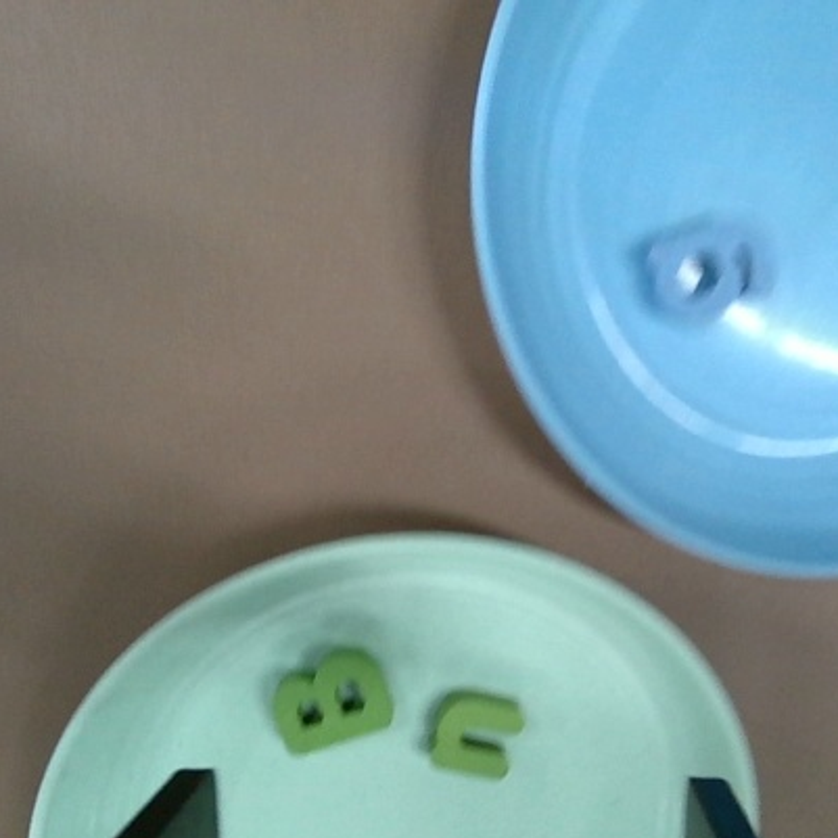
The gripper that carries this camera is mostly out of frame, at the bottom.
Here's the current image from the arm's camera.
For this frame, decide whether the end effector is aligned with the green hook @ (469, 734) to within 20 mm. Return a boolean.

True

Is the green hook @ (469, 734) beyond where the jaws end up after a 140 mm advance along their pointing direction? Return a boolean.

False

